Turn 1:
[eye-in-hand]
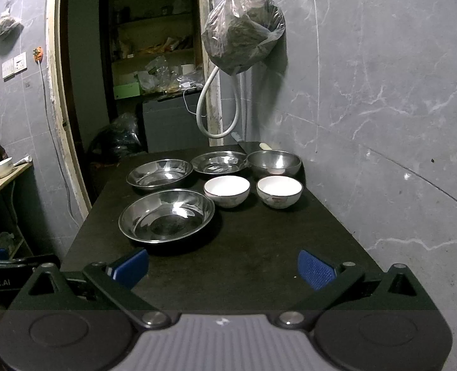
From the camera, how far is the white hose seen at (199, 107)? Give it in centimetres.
84.5
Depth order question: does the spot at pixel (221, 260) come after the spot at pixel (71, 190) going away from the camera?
No.
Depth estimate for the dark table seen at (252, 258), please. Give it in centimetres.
31.5
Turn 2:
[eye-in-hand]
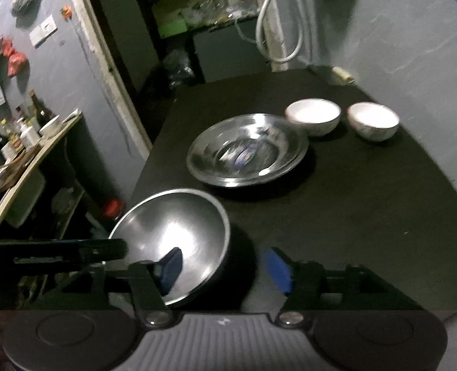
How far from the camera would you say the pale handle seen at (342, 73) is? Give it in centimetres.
49.5
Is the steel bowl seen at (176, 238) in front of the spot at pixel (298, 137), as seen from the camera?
Yes.
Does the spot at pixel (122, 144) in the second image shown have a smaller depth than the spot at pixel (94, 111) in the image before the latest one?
Yes.
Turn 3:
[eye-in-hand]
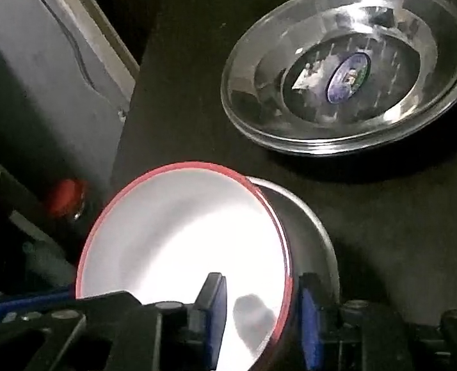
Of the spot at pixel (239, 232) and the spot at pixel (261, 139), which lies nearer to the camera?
spot at pixel (239, 232)
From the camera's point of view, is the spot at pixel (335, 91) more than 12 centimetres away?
Yes.
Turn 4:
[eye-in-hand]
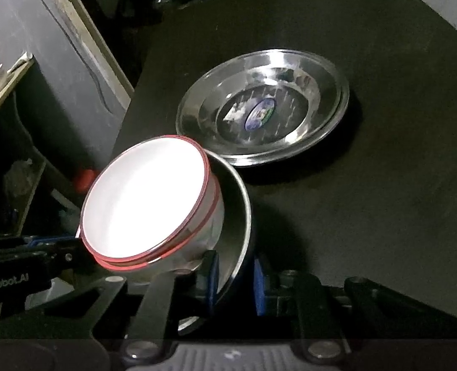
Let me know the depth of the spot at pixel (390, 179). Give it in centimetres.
22.2
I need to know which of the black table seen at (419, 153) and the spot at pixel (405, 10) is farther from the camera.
spot at pixel (405, 10)
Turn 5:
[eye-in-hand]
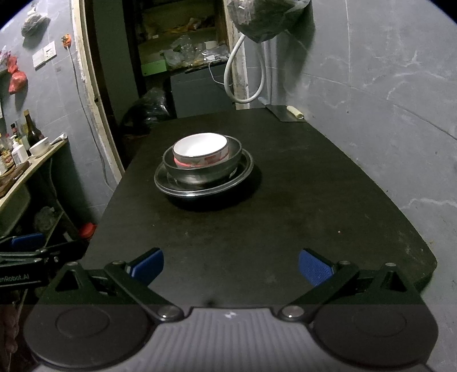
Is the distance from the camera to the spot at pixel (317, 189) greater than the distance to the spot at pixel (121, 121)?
No.
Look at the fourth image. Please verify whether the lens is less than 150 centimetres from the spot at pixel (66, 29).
Yes.
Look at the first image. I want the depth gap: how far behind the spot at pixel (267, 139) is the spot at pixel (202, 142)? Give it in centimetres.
68.4
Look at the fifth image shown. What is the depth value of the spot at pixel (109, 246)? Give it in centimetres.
25.9
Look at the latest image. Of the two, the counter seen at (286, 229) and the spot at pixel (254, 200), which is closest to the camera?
counter seen at (286, 229)
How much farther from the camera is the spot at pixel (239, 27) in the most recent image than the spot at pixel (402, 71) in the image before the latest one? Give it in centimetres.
19.9
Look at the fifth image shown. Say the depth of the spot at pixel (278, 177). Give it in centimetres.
35.0
